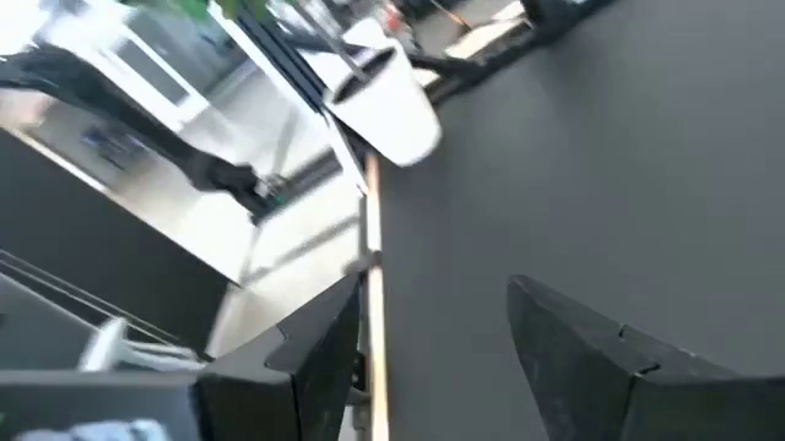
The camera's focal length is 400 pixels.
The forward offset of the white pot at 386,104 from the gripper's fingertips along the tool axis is 44 cm.
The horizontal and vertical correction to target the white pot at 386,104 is 2 cm left and 2 cm up.
